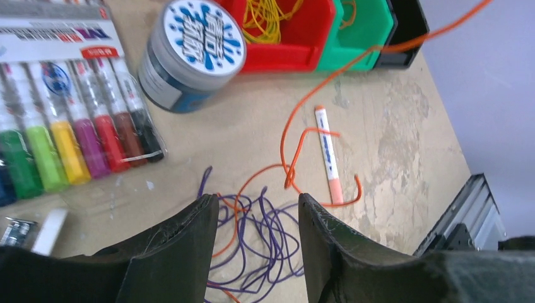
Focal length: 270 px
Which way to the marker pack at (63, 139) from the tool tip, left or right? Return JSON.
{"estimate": "left"}
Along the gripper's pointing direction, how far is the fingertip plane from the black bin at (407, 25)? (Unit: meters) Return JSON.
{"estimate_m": 0.369}
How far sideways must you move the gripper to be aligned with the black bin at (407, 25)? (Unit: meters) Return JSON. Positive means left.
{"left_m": -0.230}
